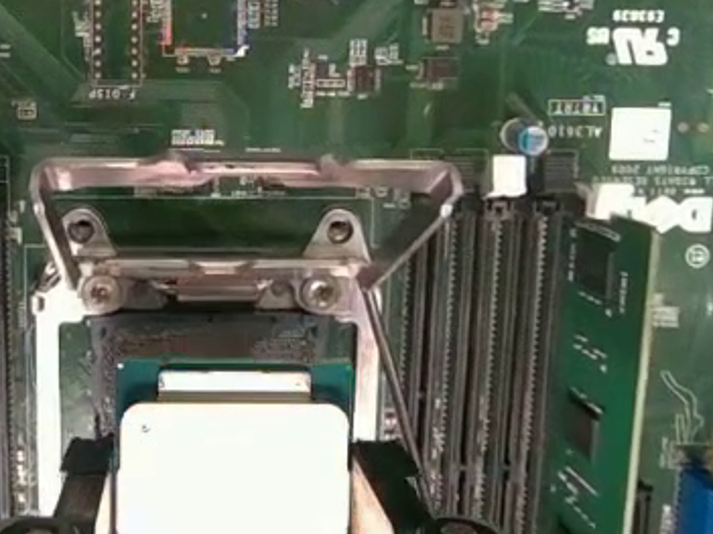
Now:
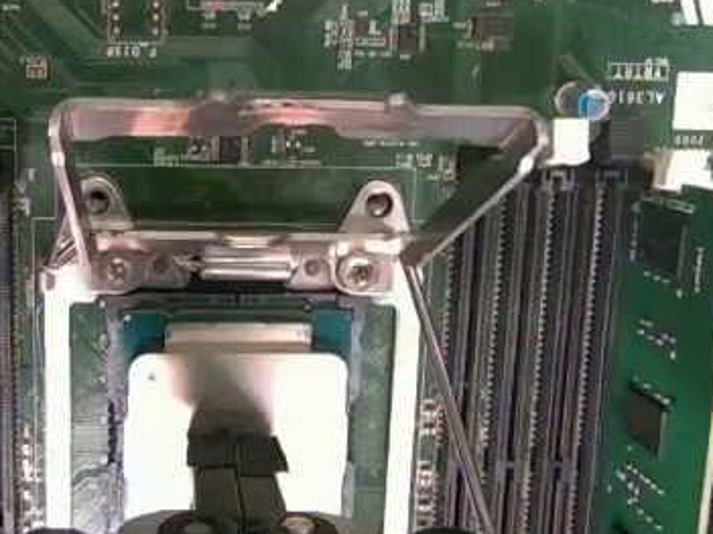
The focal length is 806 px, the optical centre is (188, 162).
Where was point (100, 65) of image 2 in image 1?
[83, 107]
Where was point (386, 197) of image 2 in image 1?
[347, 224]
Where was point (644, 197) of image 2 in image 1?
[580, 224]
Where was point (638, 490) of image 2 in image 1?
[576, 490]
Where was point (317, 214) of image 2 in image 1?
[284, 239]
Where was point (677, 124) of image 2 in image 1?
[613, 155]
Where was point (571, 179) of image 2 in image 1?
[511, 209]
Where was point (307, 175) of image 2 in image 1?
[274, 205]
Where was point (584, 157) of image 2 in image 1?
[521, 190]
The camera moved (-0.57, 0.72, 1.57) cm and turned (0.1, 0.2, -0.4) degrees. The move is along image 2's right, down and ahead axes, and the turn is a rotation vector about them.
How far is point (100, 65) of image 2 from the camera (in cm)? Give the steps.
Same point in image 1: (83, 107)
Lens distortion: small
Corrected for the turn = (83, 107) rotated by (-0.1, -0.2, 0.4) degrees = (81, 108)
Disparity in y = 108 - 65 = 43 px
Pixels from centre = 108 - 162 = -54 px
Depth = (focal length * move down - pixels from centre * move ahead) / disparity = (806 * 0.72 - (-54) * 1.57) / 43 = (580.32 - (-84.78)) / 43 = 665.1 / 43 = 15.5 cm
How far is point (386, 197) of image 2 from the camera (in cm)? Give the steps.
Same point in image 1: (347, 224)
Lens distortion: small
Corrected for the turn = (347, 224) rotated by (-0.1, -0.2, 0.4) degrees = (344, 226)
Disparity in x = 344 - 386 = -42 px
Pixels from centre = 344 - 188 = 156 px
Depth = (focal length * move right - pixels from centre * move ahead) / disparity = (806 * (-0.57) - 156 * 1.57) / (-42) = (-459.42 - 244.92) / (-42) = -704.34 / (-42) = 16.8 cm
